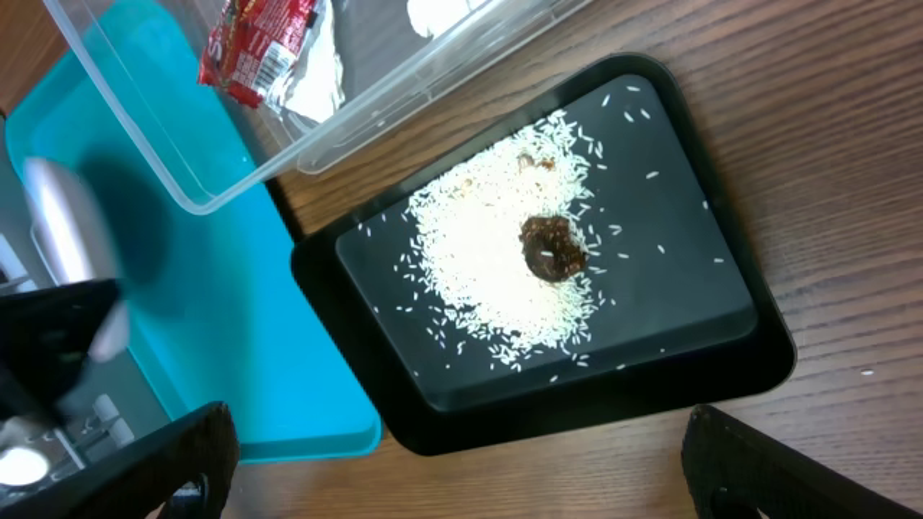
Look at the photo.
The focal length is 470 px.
The sideways correction needed to align the end effector with the teal tray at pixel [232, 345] is 22.4 centimeters left.
The remaining forward travel before the fingers are even with the teal tray is 31.0 centimeters.
